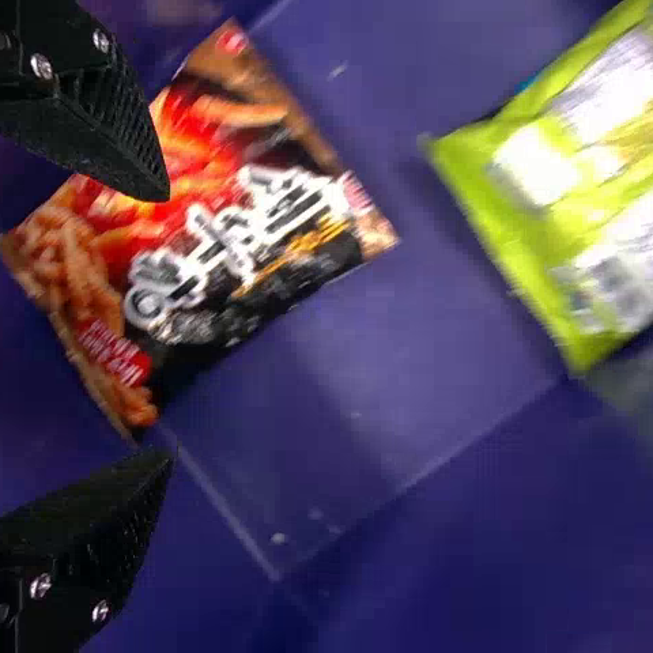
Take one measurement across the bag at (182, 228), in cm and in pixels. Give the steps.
Real span ~ 20.9 cm
Edge pixels: (53, 324), (314, 131)
Span in the image = sqrt((314 - 53)**2 + (324 - 131)**2) = 325 px
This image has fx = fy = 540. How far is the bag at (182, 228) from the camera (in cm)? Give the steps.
Distance from the camera = focal length * real span / span in the image = 540 * 20.9 / 325 = 34.7 cm
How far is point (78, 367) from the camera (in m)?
0.345
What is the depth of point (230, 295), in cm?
33.3
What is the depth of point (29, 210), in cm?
35.3
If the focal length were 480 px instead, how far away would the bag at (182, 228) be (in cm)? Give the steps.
Distance from the camera = focal length * real span / span in the image = 480 * 20.9 / 325 = 30.9 cm
